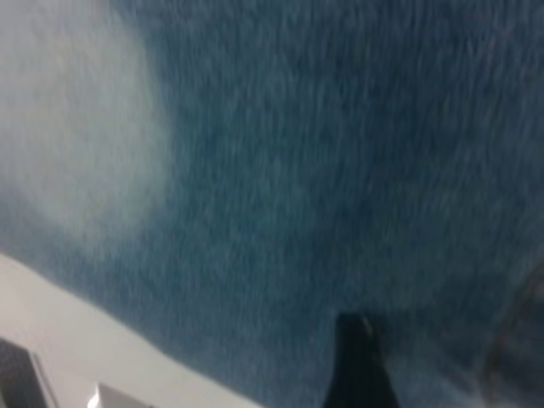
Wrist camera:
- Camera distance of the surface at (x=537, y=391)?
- Roughly 12.3 cm.
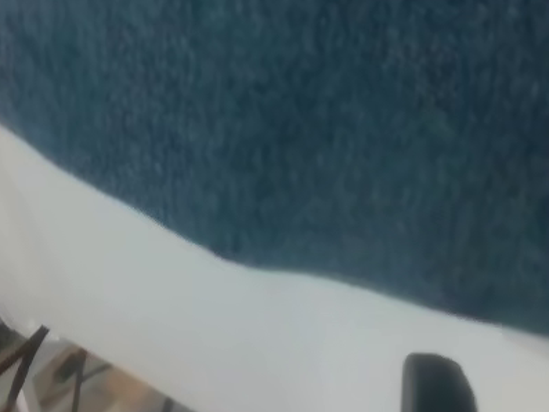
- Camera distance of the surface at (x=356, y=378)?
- Roughly 18.9 cm.
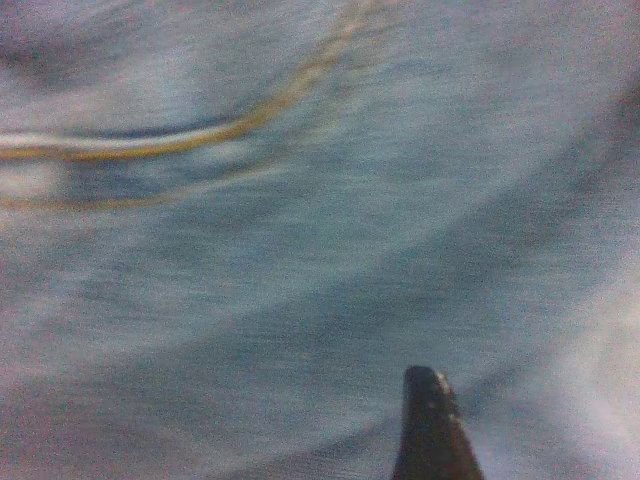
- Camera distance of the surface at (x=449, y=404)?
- Roughly 10.7 cm.
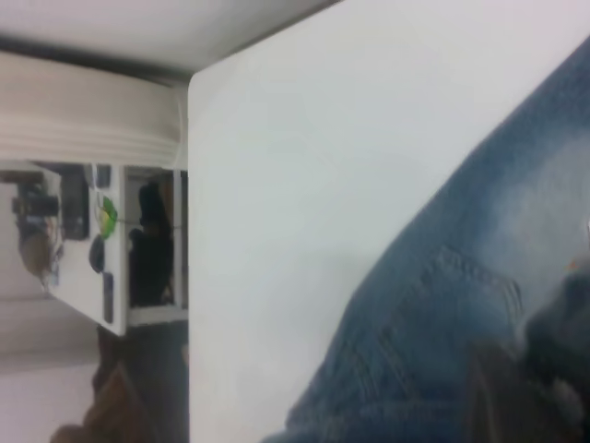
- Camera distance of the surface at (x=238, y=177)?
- Roughly 72.8 cm.
